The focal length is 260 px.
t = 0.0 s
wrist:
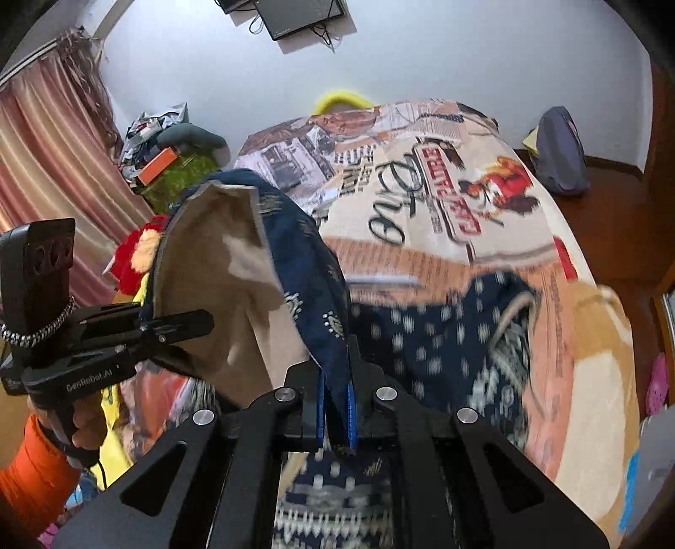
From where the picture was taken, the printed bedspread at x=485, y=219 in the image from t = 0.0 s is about 354 mm away.
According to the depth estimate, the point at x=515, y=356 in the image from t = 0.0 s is 184 mm from the camera.
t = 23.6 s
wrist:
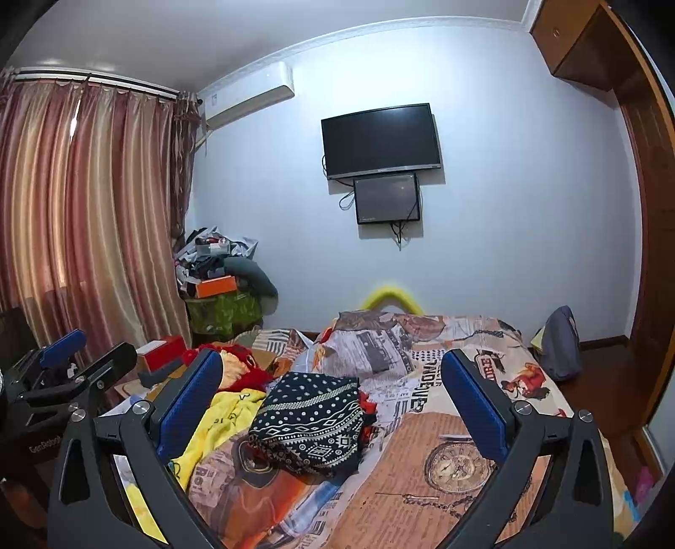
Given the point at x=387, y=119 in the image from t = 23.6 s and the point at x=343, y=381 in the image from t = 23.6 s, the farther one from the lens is the point at x=387, y=119 in the image from t = 23.6 s.
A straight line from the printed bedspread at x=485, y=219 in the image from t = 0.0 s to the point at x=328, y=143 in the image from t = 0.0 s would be 466 mm long.
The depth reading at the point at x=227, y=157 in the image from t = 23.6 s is 1910 mm.
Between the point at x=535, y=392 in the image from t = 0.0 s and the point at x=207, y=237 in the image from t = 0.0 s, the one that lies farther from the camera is the point at x=535, y=392 in the image from t = 0.0 s.
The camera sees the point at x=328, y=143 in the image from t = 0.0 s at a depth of 636 mm.
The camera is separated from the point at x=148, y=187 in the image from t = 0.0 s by 1354 mm.
